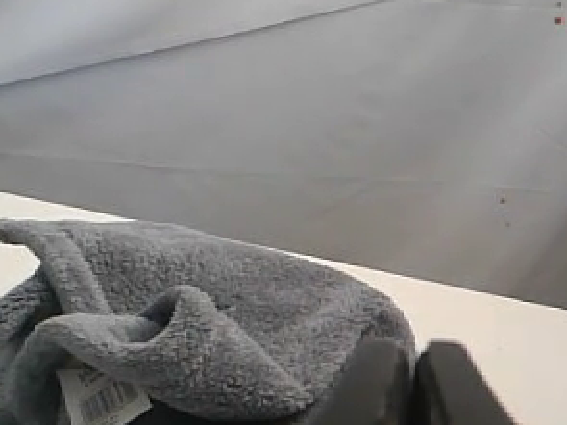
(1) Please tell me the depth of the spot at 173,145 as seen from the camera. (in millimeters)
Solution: 1301 mm
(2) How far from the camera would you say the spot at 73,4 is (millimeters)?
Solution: 1253 mm
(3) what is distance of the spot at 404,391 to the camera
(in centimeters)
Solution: 10.4 cm
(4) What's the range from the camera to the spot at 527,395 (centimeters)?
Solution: 58.2 cm
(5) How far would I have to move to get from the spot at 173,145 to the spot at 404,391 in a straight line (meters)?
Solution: 1.213 m
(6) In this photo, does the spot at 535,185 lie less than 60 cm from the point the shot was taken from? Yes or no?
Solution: no
